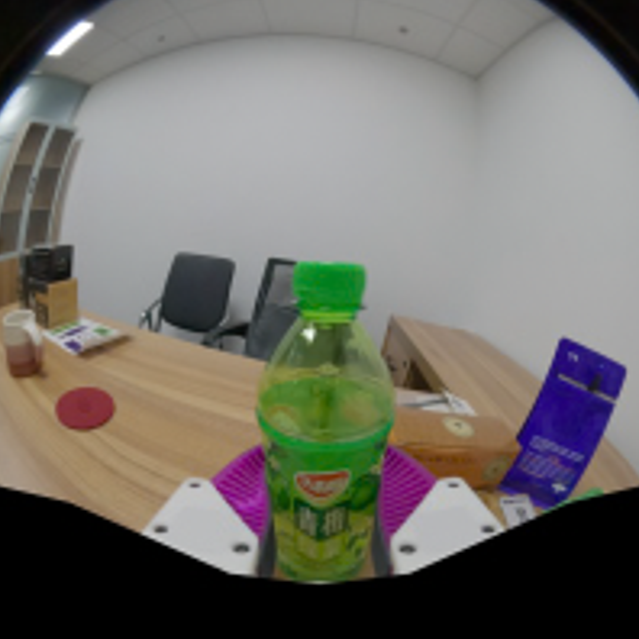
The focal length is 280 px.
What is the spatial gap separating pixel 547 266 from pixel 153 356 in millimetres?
1153

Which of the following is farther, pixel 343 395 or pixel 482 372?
pixel 482 372

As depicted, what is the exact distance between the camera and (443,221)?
137.2cm

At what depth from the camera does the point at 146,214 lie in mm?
1452

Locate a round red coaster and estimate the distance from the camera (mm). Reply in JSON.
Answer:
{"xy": [88, 408], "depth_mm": 231}

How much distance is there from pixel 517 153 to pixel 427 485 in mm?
1438

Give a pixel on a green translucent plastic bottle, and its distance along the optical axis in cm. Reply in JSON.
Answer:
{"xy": [324, 421], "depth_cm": 8.6}

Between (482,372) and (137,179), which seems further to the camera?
(137,179)

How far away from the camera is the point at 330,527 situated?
3.73 inches

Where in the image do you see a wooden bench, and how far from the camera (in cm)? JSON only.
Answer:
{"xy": [159, 395], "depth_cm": 31.5}

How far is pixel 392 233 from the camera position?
141.0 centimetres

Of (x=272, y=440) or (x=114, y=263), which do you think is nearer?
(x=272, y=440)

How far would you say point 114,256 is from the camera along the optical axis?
1522mm

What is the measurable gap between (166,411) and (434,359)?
0.63m

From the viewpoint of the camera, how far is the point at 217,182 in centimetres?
139.2

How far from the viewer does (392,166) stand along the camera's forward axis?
1.32 metres

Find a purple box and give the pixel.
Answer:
[563, 417]

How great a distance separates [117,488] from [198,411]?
0.517ft

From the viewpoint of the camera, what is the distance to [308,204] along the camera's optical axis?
1.40 meters

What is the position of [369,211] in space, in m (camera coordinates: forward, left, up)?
(1.390, -0.261, 0.568)

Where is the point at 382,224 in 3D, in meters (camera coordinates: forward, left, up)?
(1.401, -0.329, 0.502)

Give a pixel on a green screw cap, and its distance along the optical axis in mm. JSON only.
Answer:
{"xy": [330, 288], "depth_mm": 92}
